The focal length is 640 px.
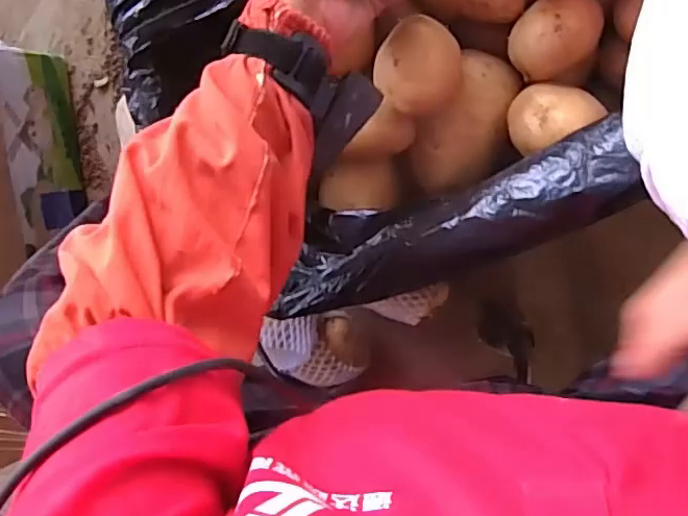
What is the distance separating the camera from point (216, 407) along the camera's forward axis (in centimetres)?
24.6

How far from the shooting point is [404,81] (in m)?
0.44

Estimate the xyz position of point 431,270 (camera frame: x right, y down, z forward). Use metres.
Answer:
(0.059, 0.009, 0.437)

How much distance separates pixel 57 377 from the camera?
0.25m

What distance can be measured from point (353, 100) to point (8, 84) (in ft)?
1.73

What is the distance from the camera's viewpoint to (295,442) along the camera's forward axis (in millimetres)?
275

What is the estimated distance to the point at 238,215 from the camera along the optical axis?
0.31 meters

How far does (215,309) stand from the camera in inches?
11.60

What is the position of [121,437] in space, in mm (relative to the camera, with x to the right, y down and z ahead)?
(-81, 66, 217)

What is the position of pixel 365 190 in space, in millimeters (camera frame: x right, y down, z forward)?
(18, -57, 544)

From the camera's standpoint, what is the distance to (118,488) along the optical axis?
0.20m

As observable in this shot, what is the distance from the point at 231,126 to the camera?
1.041 ft

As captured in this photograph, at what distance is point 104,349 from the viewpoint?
24.9 cm
